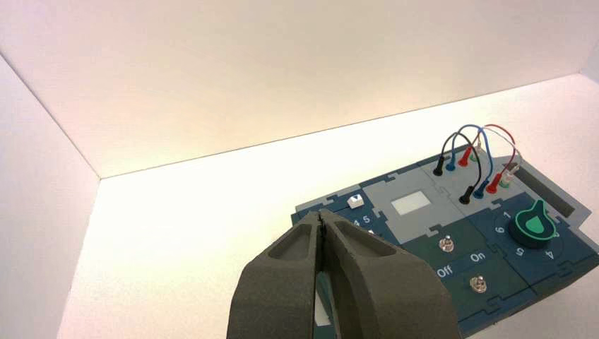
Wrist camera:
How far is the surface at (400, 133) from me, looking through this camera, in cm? 64.2 centimetres.
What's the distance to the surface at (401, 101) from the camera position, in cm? 66.5 centimetres.
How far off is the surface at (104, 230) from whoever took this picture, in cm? 54.0 centimetres.
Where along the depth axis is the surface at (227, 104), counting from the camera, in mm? 568 millimetres.
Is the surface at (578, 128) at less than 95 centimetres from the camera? Yes.
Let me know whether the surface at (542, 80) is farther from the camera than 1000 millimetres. No.
